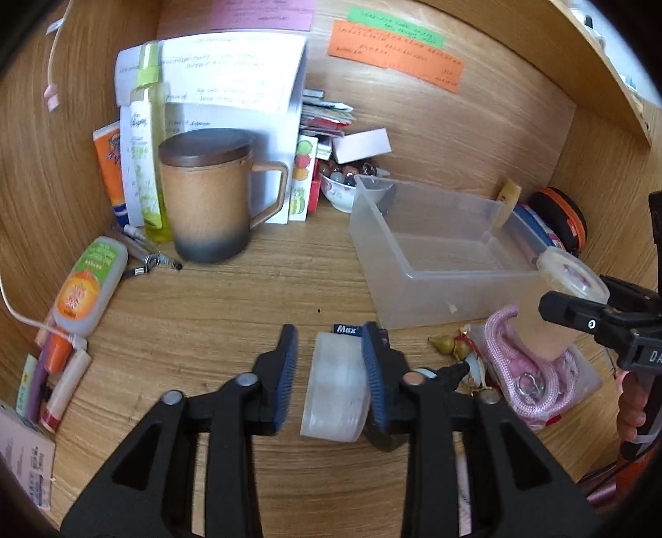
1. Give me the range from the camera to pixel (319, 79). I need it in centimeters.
Maybe 28.4 cm.
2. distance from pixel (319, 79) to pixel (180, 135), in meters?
approx 0.212 m
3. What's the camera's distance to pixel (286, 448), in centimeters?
Somewhere near 12.8 cm.
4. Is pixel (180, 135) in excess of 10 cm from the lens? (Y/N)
Y
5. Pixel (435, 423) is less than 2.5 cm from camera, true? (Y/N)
N
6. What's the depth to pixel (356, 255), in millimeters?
Its depth is about 283 mm.
